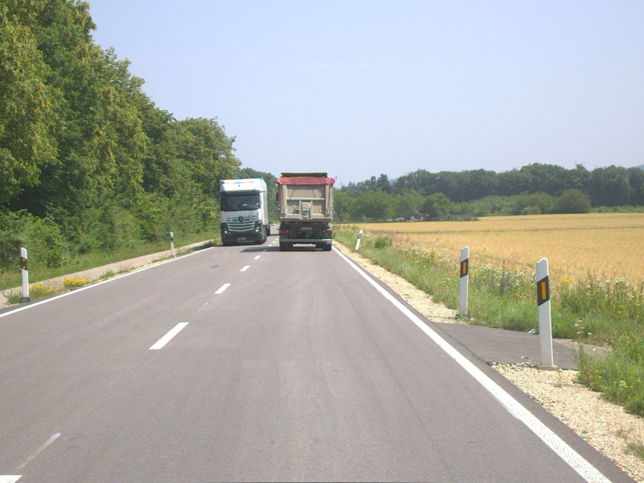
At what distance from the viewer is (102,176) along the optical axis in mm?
63384

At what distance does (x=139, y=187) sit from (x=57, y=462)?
69.1 metres

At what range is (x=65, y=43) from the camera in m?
60.5

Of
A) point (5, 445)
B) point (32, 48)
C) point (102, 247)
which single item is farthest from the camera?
point (102, 247)

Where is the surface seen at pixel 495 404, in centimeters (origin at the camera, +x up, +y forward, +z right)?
(-133, 1136, 142)

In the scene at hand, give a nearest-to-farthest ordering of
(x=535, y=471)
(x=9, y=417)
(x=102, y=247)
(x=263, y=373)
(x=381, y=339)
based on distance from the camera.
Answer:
(x=535, y=471) → (x=9, y=417) → (x=263, y=373) → (x=381, y=339) → (x=102, y=247)

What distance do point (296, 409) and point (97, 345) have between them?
633 cm

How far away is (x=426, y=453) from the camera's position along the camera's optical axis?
29.4 feet

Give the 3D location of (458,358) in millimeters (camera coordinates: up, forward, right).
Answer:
(-1258, 15032, 1482)

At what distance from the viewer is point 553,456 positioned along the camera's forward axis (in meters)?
8.84

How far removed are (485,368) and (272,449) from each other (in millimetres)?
5227

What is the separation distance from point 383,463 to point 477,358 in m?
6.41

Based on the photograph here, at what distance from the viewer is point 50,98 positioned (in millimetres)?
47535

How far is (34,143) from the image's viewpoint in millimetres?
48783

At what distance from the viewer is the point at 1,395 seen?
1197cm

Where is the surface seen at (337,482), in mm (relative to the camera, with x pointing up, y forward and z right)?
(-1379, 7961, 89)

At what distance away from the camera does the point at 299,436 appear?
9.60 meters

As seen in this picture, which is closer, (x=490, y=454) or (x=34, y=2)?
(x=490, y=454)

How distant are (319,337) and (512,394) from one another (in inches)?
231

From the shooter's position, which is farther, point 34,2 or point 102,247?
point 102,247

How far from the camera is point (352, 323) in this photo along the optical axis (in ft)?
65.3

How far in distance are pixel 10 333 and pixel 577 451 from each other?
12.0 m

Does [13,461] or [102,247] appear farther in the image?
[102,247]
